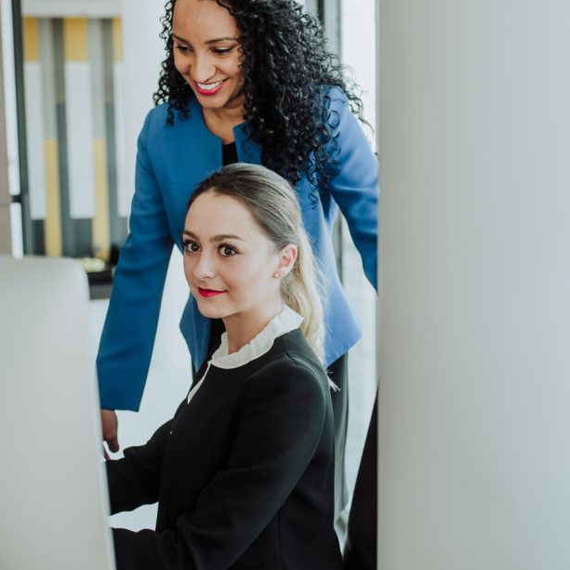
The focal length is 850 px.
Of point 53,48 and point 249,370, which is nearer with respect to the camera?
point 249,370

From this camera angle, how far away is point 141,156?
1560mm

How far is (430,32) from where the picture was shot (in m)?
0.54

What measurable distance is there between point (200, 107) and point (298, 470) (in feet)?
2.55

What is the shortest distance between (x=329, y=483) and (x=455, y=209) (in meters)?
0.63

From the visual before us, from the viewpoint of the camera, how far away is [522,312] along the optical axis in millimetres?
536

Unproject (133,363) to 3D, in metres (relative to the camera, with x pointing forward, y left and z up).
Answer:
(1.60, 0.29, -0.15)

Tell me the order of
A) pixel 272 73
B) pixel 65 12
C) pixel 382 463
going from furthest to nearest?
1. pixel 65 12
2. pixel 272 73
3. pixel 382 463

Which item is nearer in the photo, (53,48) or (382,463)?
(382,463)

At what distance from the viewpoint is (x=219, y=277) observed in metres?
1.19

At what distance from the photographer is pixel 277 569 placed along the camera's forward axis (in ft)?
3.34

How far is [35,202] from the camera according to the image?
758 centimetres

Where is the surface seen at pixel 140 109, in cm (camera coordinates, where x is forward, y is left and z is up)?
(413, 70, 85)

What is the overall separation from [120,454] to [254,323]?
2717 millimetres

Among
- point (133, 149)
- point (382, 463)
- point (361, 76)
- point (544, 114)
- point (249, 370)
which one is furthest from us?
point (133, 149)

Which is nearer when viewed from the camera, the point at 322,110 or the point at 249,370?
the point at 249,370

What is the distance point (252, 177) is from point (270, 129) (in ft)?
0.66

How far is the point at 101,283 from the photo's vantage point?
23.6ft

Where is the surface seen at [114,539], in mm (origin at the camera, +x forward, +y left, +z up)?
(937, 189, -283)

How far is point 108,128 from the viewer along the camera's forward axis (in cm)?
764

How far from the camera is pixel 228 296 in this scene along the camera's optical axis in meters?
1.19

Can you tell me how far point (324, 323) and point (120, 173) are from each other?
6.51 meters

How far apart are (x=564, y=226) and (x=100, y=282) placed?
6.88 m
